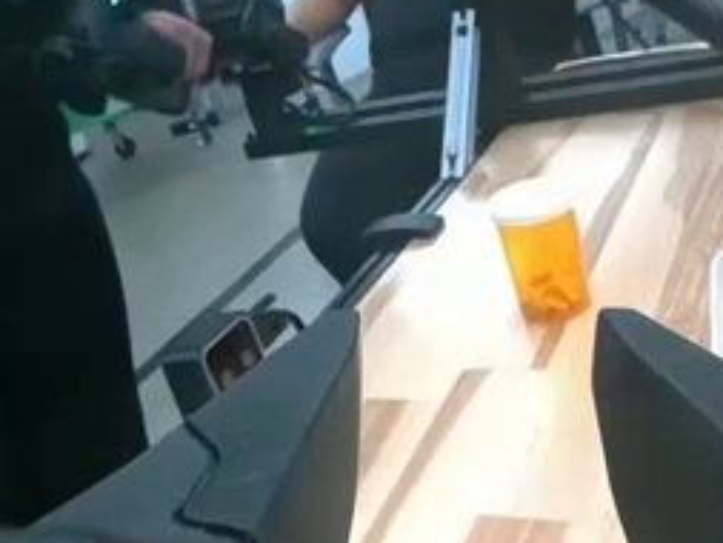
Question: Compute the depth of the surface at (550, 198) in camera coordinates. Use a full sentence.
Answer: Looking through the camera, the surface at (550, 198) is about 47.3 cm away.

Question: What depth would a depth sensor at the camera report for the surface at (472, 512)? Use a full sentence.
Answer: Measured from the camera, the surface at (472, 512) is 38.2 cm away.

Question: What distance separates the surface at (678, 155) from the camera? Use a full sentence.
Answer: The depth at the surface at (678, 155) is 64.5 cm.

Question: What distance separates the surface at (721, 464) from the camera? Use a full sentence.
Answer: Relative to the camera, the surface at (721, 464) sits at a depth of 7.3 cm.

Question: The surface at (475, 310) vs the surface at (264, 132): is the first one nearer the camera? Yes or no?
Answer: Yes

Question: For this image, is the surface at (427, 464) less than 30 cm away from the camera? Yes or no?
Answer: No

